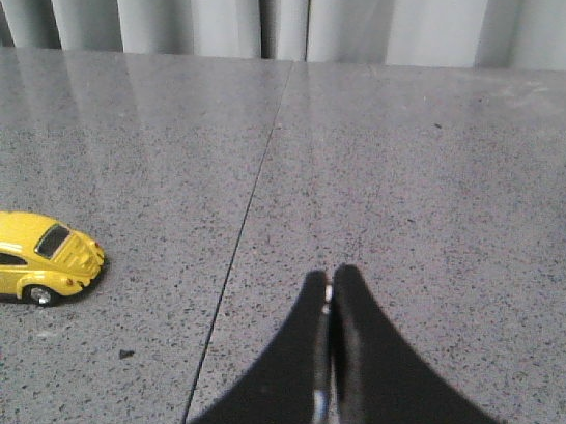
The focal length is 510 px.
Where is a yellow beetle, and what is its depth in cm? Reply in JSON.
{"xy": [47, 257], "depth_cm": 29.2}
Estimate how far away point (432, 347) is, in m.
0.279
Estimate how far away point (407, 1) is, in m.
0.654
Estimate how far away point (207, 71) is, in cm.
64.0
